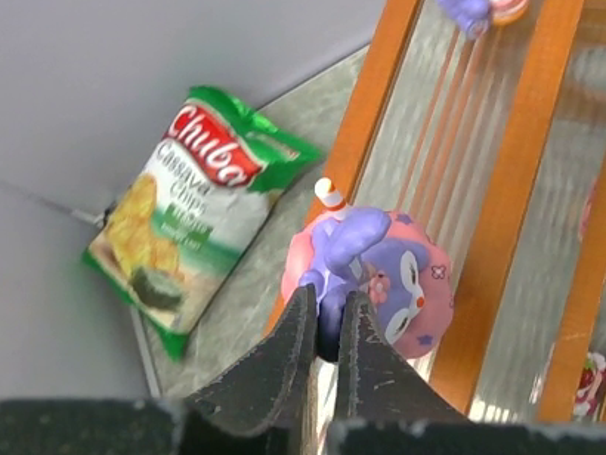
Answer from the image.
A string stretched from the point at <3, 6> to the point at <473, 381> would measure 48.5 centimeters.
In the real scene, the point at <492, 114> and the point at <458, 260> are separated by 8.0 centimeters, point to point.
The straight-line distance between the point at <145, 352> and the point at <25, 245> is 17.6 centimeters.
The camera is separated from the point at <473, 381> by 23.9 centimeters.
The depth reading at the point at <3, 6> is 50.5 centimeters.
